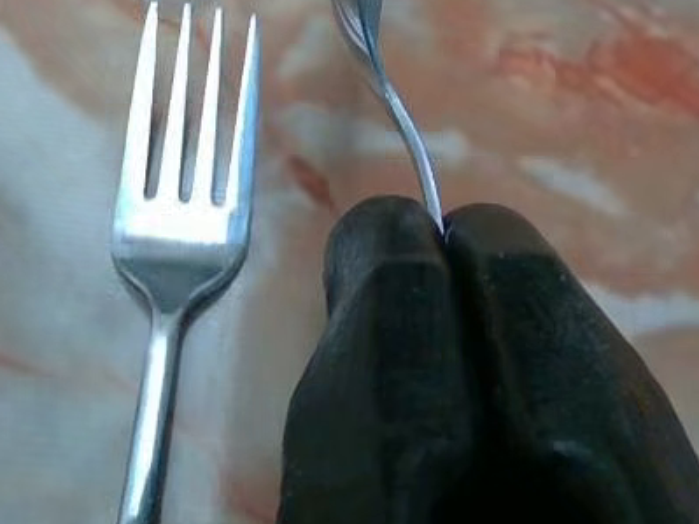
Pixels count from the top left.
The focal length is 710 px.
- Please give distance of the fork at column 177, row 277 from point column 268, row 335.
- Approx. 18 mm
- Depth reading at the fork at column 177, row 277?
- Approx. 116 mm
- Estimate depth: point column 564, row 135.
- Approx. 154 mm
